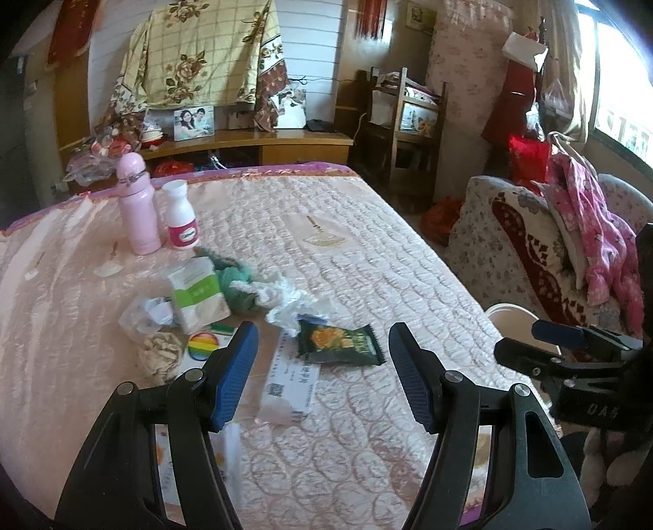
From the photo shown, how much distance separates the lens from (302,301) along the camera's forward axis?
257 millimetres

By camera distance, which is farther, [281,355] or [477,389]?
[281,355]

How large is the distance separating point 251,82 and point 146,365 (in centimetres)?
142.1

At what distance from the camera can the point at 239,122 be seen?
135.9 centimetres

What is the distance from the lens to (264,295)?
0.244m

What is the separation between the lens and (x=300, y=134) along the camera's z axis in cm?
135.7

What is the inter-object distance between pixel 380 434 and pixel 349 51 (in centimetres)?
191.5

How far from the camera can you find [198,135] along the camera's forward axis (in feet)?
4.001

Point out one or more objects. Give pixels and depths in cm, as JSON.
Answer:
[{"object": "pink quilted bed", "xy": [367, 261], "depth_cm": 39.2}, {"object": "green-and-white pouch", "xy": [198, 294], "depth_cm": 23.7}, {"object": "white bottle", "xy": [180, 218], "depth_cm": 33.4}, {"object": "rainbow sticker", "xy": [203, 345], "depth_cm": 21.6}, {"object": "pink bottle", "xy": [137, 204], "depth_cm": 29.4}, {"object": "teal wad", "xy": [233, 281], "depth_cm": 25.1}]

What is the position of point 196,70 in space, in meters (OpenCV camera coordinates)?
(-0.729, -1.133, 0.976)

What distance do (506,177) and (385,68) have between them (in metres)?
1.127

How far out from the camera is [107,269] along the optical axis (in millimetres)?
306

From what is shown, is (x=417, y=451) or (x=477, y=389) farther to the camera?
(x=417, y=451)

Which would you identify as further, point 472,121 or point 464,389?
point 472,121

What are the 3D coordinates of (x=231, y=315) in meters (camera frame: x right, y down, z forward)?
(-0.098, 0.052, 0.252)

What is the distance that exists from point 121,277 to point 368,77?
1.795 m

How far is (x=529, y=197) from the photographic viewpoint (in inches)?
25.63

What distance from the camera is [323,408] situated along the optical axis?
210 millimetres
